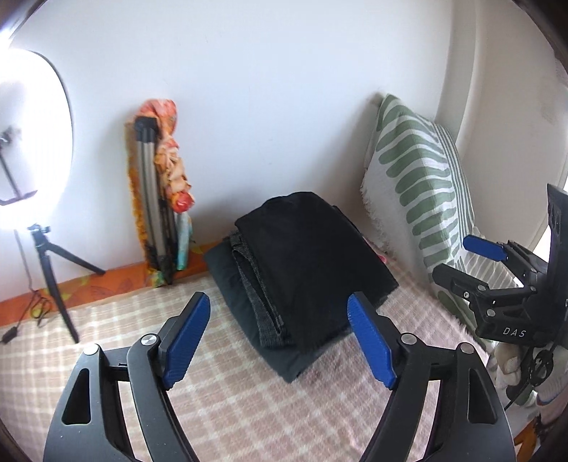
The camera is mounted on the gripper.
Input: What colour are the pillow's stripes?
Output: The pillow's stripes are green and white.
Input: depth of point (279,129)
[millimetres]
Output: About 381 mm
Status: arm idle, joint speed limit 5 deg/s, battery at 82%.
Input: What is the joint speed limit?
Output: The joint speed limit is 5 deg/s.
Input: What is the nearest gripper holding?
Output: It isn't holding anything.
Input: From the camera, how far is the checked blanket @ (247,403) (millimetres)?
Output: About 225 mm
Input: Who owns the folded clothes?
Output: The photo can't show who owns them.
